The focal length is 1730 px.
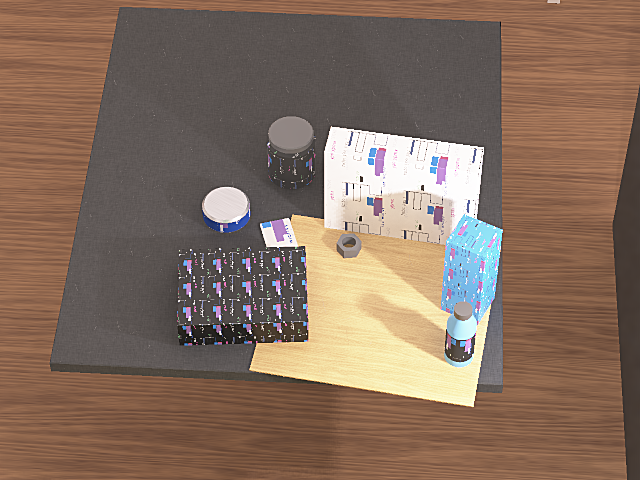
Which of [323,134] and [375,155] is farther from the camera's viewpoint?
[323,134]

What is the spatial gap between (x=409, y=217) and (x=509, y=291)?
2.677 feet

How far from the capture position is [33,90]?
4.167 meters

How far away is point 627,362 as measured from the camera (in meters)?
3.542

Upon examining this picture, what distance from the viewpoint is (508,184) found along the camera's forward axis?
3969 millimetres

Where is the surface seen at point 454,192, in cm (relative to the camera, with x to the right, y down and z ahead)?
(22.9, -8.1, 294.1)

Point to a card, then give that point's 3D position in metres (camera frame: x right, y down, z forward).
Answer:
(278, 233), at (-0.074, -0.012, 3.072)

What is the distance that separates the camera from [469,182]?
291.4 centimetres

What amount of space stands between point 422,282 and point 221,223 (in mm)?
370

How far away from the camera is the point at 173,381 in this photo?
3.628 metres

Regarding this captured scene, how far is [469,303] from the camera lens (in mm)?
2808

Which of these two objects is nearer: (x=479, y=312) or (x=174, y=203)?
(x=479, y=312)

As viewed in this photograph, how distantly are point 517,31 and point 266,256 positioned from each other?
5.058 ft

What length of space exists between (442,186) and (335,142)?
0.644 feet

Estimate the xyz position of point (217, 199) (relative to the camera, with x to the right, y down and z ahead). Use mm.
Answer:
(-183, -72, 3081)

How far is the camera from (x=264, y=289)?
9.585 feet

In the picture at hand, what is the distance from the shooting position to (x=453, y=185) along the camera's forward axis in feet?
9.605

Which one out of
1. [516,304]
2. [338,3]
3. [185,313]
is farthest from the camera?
[338,3]
